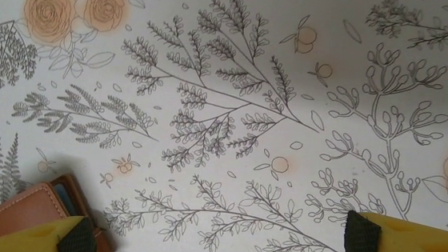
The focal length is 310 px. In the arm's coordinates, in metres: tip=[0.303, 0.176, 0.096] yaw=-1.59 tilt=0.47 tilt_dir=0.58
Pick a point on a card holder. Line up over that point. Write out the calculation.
Card holder: pixel (46, 202)
Going straight down, the gripper lands at: (259, 166)
Gap right in the image ≈ -0.131 m
Gap up in the image ≈ -0.025 m
Image right, in the arm's axes = (cos(yaw), sin(yaw)) = (cos(-1.59), sin(-1.59)) = (-0.019, -1.000)
Image up, in the arm's axes = (-sin(yaw), cos(yaw)) = (1.000, -0.019)
Move = gap right × image right + gap up × image up = -0.131 × (-0.019, -1.000) + (-0.025) × (1.000, -0.019) = (-0.023, 0.131) m
Target = tip + move = (0.303, 0.176) + (-0.023, 0.131) = (0.280, 0.307) m
Distance to move = √((-0.023)² + 0.131²) = 0.133 m
Already lined up (within 0.02 m)? 0.133 ≥ 0.02, so no
